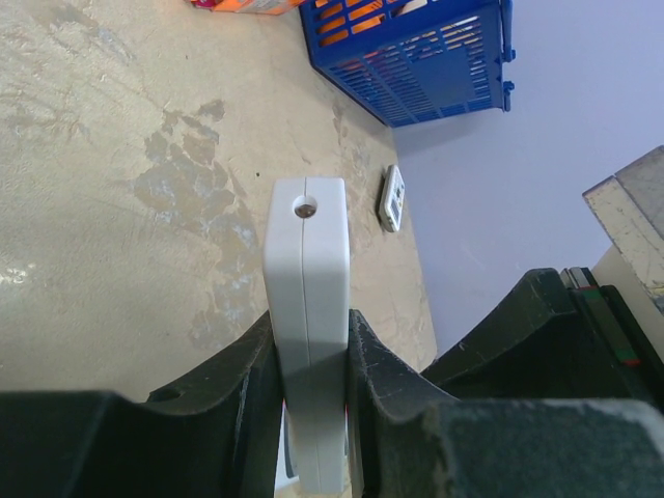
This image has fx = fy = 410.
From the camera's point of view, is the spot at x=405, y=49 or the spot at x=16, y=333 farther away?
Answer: spot at x=405, y=49
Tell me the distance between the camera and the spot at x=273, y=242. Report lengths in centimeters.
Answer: 9.1
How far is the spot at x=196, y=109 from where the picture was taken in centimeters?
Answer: 26.2
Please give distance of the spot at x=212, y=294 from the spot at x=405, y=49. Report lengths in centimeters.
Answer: 34.9
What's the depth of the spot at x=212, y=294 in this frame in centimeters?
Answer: 24.2
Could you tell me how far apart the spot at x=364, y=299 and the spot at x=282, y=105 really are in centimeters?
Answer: 22.9
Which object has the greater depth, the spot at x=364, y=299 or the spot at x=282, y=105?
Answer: spot at x=364, y=299
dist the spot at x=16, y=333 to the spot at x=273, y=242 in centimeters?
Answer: 12.0
